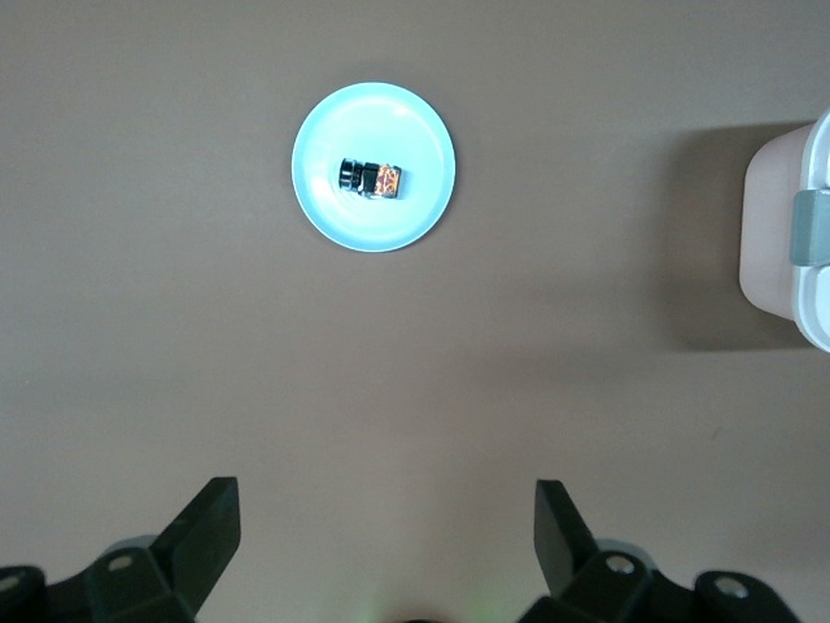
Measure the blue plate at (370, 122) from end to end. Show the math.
Real size ≈ 18.4 cm
Opposite edges: (373, 83), (373, 251)
Size in the image = 251 - 83 = 168 px
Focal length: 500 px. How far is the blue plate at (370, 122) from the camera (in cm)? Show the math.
Distance from the camera = focal length * real size / size in the image = 500 * 18.4 / 168 = 54.8 cm
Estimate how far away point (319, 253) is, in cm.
60.4
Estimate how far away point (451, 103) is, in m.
0.567
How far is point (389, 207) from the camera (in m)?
0.584
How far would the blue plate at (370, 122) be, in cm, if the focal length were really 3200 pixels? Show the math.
Distance from the camera = focal length * real size / size in the image = 3200 * 18.4 / 168 = 350.5 cm
